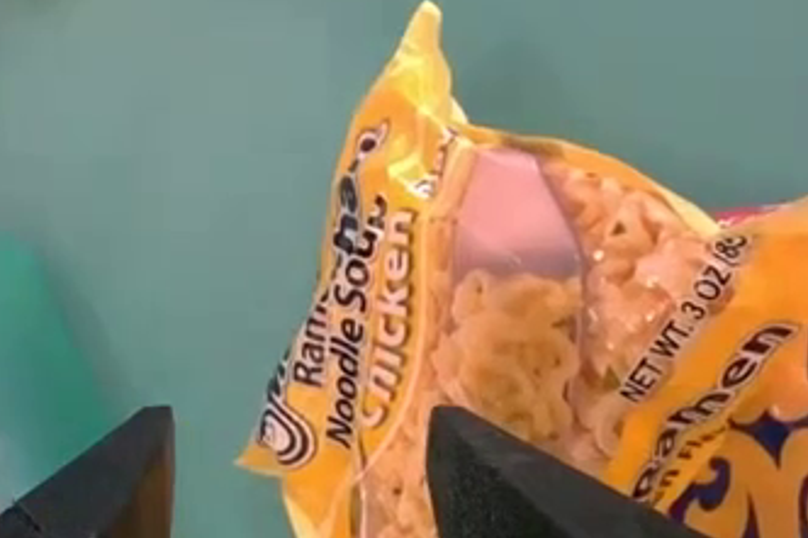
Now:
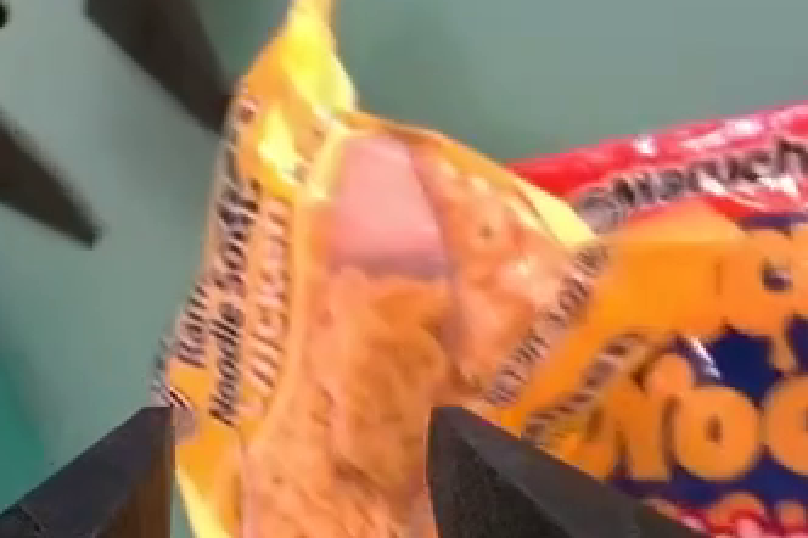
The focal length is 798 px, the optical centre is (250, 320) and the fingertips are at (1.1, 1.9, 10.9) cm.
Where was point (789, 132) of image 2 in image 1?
out of view
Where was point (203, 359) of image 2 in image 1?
[321, 378]
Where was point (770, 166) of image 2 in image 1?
out of view
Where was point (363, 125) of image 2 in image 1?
[487, 138]
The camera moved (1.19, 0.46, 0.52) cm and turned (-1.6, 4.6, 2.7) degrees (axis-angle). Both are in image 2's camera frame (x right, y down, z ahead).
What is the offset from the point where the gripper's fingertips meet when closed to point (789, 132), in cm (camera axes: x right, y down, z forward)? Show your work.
In image 1: out of view, so can't triangulate
Depth: about 12.9 cm
Right of the camera = (x - centre x) * depth / focal length = (789 - 250) * 12.9 / 798 = 8.7 cm
Down from the camera = (y - centre y) * depth / focal length = (132 - 320) * 12.9 / 798 = -3.0 cm
From the fingertips = (right, down, depth) - fingertips = (8.7, -3.0, 12.9) - (1.1, 1.9, 10.9) = (7.6, -4.9, 2.0) cm
Between the fingers? no
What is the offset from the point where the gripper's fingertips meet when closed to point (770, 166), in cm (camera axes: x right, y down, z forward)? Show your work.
In image 1: out of view, so can't triangulate
Depth: about 13.0 cm
Right of the camera = (x - centre x) * depth / focal length = (770 - 250) * 13.0 / 798 = 8.5 cm
Down from the camera = (y - centre y) * depth / focal length = (166 - 320) * 13.0 / 798 = -2.5 cm
From the fingertips = (right, down, depth) - fingertips = (8.5, -2.5, 13.0) - (1.1, 1.9, 10.9) = (7.4, -4.4, 2.1) cm
Between the fingers? no
